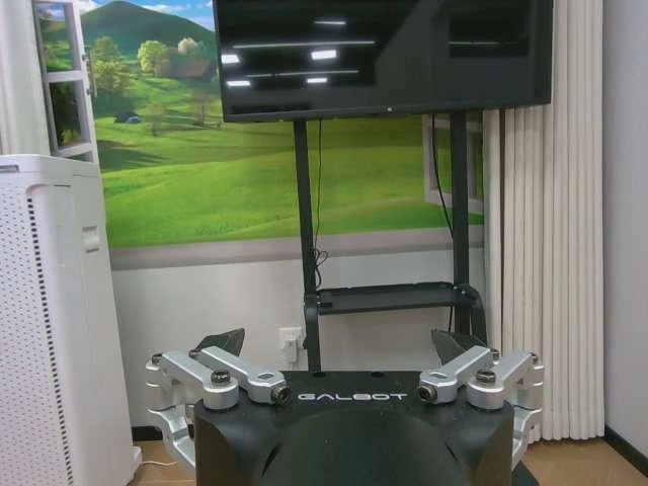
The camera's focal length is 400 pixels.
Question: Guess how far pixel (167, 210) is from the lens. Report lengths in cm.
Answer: 144 centimetres.

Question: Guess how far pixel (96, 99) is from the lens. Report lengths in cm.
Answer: 139 centimetres.

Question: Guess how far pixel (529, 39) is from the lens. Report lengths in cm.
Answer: 113 centimetres.

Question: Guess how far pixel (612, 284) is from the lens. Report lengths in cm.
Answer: 130 centimetres.

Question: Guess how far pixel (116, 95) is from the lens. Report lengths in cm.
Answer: 139 centimetres.

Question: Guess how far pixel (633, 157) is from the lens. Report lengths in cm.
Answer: 118 centimetres.

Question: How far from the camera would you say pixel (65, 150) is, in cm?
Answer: 142 centimetres.

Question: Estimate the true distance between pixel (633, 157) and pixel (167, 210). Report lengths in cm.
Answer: 152 centimetres.

